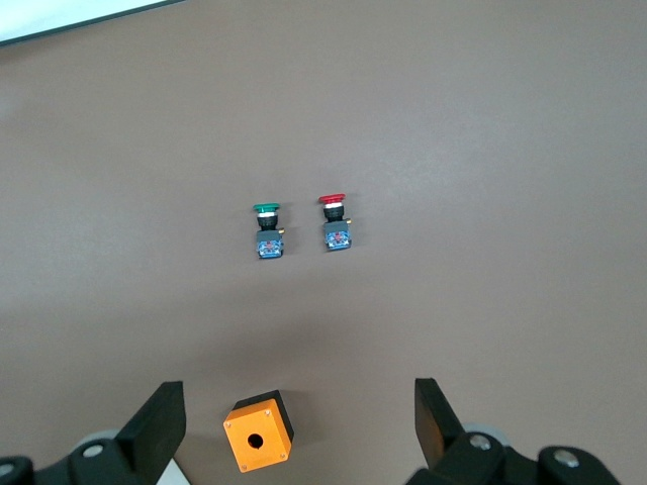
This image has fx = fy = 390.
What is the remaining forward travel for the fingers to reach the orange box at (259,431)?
Around 354 mm.
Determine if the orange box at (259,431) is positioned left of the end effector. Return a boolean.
True
